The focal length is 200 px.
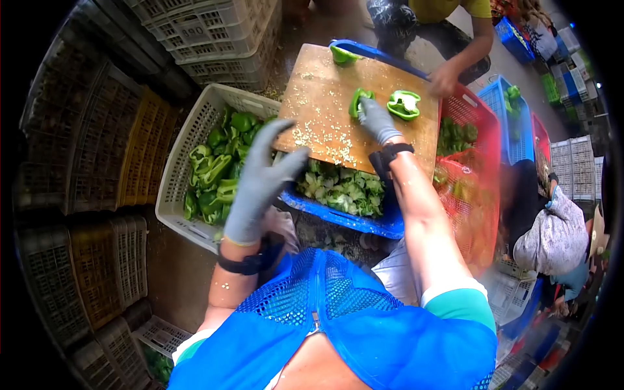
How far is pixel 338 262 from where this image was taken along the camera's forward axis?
41.7 centimetres

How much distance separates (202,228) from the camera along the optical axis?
0.59 m

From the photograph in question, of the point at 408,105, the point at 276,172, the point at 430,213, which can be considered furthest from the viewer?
the point at 408,105

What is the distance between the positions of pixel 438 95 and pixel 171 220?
0.98 m

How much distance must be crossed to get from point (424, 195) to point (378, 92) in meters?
0.36

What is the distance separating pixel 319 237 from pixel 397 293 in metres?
0.43

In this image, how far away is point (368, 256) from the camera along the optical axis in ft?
2.63

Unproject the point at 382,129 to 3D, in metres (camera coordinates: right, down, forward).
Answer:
(0.142, -0.122, 0.387)

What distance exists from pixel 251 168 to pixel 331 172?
466mm

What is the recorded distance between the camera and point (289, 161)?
0.794 ft

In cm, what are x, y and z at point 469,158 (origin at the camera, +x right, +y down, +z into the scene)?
(64.6, -12.2, 63.6)

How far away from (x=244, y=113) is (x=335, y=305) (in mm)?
630

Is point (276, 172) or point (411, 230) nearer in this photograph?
point (276, 172)

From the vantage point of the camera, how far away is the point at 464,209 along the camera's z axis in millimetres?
462

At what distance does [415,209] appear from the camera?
0.30 metres

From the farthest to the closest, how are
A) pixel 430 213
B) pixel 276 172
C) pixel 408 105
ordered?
1. pixel 408 105
2. pixel 430 213
3. pixel 276 172

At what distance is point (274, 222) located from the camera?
1.178 ft

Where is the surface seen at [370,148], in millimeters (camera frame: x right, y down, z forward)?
(151, -105, 511)

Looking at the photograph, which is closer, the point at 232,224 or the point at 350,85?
the point at 232,224

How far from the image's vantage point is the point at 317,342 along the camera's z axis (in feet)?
0.61

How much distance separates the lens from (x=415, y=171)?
320 mm

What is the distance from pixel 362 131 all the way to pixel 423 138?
194mm
